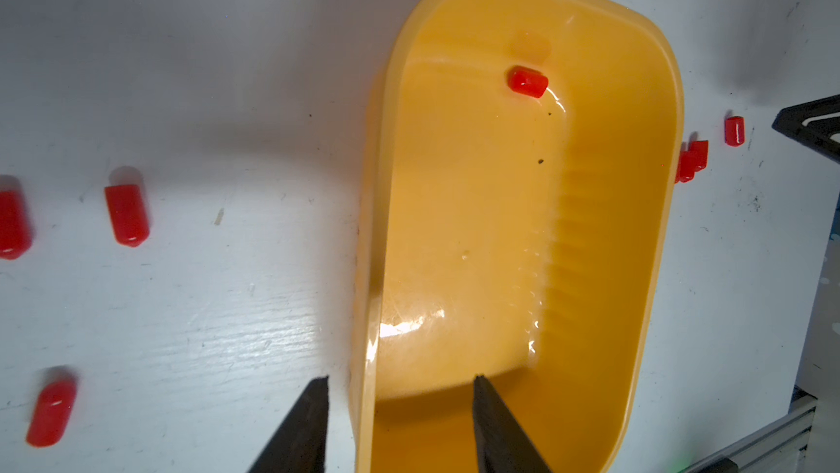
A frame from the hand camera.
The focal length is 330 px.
What's the distance between the gripper's fingertips and the single red sleeve?
a: 7 inches
b: 4 inches
Answer:
a
